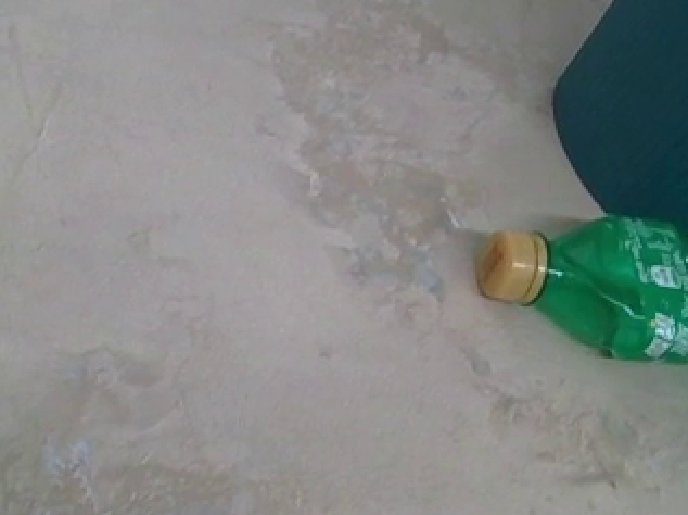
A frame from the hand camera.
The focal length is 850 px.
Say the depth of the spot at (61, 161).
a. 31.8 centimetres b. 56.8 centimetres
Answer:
a
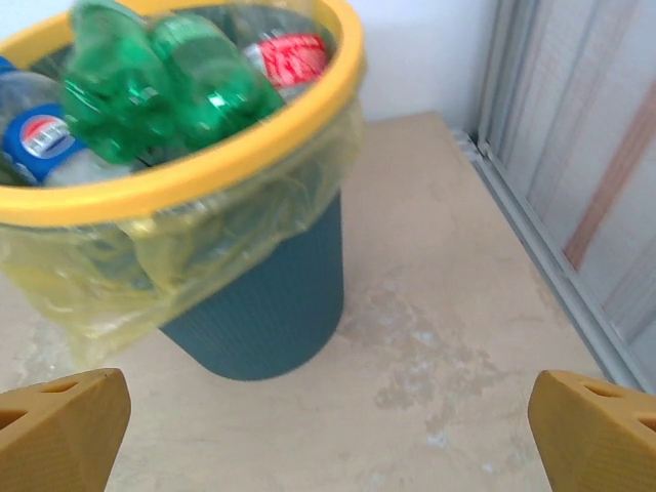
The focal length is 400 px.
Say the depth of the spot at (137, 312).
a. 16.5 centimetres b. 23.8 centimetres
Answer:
b
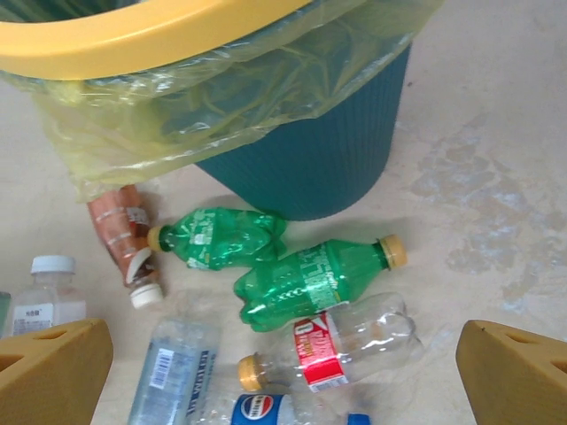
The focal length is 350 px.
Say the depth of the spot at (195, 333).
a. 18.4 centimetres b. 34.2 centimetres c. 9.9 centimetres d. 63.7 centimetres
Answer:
b
